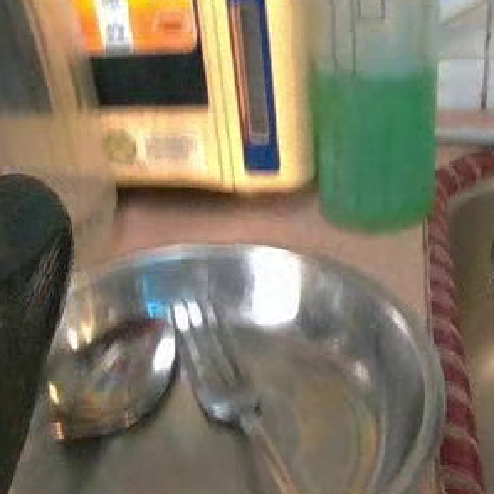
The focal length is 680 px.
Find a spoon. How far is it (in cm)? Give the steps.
Location: (110, 382)
Endpoints: (50, 409), (175, 352)
Span in pixels = √((175 - 50)² + (409 - 352)²) = 137 px
Actual span ≈ 4.9 cm
Distance = focal length · actual span / span in pixels = 680 · 4.9 / 137 = 24.3 cm
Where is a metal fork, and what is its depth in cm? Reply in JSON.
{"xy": [225, 394], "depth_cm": 24.4}
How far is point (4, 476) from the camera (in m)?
0.078
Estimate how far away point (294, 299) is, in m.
0.260
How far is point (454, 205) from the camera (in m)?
0.387
